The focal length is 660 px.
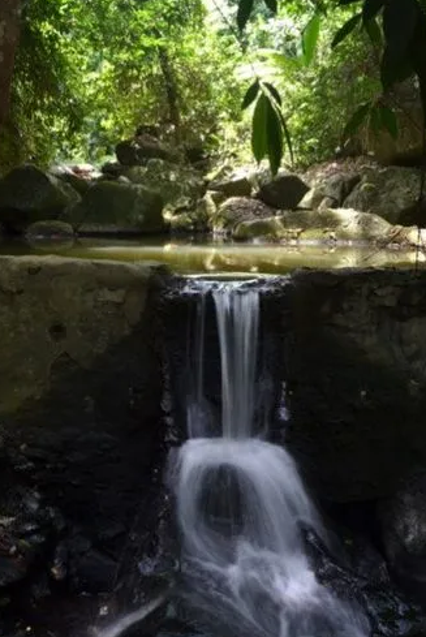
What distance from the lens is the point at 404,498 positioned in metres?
4.43

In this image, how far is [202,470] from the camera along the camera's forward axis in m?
4.22

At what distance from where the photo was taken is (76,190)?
11986 mm

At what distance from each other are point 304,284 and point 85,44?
10.1 meters

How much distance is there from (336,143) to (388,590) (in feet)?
35.5

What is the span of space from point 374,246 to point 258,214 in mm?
3016

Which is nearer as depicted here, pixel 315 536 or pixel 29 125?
pixel 315 536

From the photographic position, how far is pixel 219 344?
4.57m

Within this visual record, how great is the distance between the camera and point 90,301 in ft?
14.5

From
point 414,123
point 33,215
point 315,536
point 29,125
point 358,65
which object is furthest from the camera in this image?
point 29,125

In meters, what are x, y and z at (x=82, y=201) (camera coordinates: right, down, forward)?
(-2.01, -1.81, 10.32)

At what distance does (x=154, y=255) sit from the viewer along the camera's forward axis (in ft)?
24.9

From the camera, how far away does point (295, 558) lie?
3977 millimetres

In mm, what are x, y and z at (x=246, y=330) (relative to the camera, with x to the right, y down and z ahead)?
(233, 81, 4551)

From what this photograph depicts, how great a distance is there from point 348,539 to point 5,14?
7.77 meters

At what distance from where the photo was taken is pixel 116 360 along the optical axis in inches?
175

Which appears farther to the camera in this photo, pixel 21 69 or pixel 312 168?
pixel 312 168

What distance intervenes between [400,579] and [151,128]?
50.5 ft

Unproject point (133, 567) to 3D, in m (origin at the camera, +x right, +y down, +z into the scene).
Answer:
(-0.47, 1.48, 3.92)

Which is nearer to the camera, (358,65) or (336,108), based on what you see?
(358,65)

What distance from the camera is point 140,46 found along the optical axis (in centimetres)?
1228

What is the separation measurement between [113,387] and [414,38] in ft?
12.2

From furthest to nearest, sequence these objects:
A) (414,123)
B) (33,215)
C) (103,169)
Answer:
(103,169) > (33,215) > (414,123)
